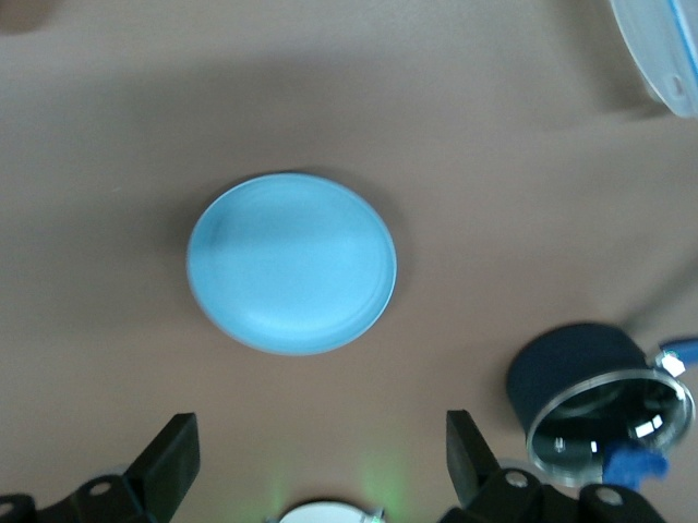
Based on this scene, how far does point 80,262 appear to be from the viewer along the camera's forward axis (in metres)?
0.419

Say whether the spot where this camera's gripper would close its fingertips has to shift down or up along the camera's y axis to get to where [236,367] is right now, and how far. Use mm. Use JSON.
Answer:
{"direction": "down", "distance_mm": 62}

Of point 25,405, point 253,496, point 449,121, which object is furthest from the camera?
point 253,496

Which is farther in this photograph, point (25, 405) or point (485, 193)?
point (25, 405)

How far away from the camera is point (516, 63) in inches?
13.38

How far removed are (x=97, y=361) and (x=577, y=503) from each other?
518 mm

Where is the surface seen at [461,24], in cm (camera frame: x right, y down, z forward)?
(8.6, -18.6, 32.5)

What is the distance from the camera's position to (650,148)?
1.232 feet

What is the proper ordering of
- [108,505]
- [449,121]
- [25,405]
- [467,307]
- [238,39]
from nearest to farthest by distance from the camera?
[108,505] → [238,39] → [449,121] → [467,307] → [25,405]

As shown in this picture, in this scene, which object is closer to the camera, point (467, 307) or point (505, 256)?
point (505, 256)

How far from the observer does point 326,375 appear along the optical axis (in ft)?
1.640

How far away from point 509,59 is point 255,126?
21.6 cm

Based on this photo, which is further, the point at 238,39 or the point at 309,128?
the point at 309,128

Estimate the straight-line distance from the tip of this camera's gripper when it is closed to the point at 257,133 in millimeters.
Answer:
272

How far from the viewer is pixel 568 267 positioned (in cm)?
43.5

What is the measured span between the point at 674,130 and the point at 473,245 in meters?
0.198

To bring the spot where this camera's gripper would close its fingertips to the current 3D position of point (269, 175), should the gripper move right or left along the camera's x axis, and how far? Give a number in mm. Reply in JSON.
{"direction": "left", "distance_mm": 62}

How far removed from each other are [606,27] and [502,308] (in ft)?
0.890

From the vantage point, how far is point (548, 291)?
449 mm

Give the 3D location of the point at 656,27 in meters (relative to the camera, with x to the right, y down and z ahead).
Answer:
(0.198, -0.153, 0.272)

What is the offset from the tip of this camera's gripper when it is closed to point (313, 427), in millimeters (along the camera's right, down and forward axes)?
(-38, 153, 379)

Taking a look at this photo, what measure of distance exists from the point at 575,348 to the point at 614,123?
0.226 m

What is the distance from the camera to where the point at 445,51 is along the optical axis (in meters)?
0.334

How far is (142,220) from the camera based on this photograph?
1.311 feet

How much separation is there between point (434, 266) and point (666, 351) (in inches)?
9.42

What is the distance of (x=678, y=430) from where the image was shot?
43.7 centimetres

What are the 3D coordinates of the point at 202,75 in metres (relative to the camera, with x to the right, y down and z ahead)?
(-0.121, -0.152, 0.339)
